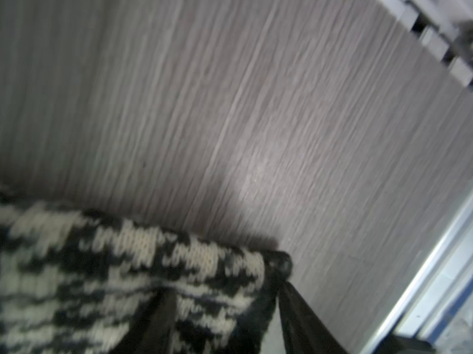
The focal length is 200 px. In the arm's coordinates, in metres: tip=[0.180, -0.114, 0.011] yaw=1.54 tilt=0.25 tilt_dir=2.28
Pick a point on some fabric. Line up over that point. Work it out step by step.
Fabric: at (63, 270)
Spot straight below the gripper: (236, 290)
Offset right in the image ≈ -0.062 m
Offset up in the image ≈ 0.027 m
Image right, in the arm's axes = (cos(yaw), sin(yaw)) = (cos(1.54), sin(1.54)) = (0.031, 1.000)
Image up, in the arm's axes = (-sin(yaw), cos(yaw)) = (-1.000, 0.031)
Move = offset right * image right + offset up * image up = -0.062 * (0.031, 1.000) + 0.027 * (-1.000, 0.031) = (-0.029, -0.061) m
Target = tip + move = (0.180, -0.114) + (-0.029, -0.061) = (0.151, -0.175) m
Length of the move = sqrt((-0.029)^2 + (-0.061)^2) = 0.068 m
Lined up before moving (within 0.02 m)? 0.068 >= 0.02, so no
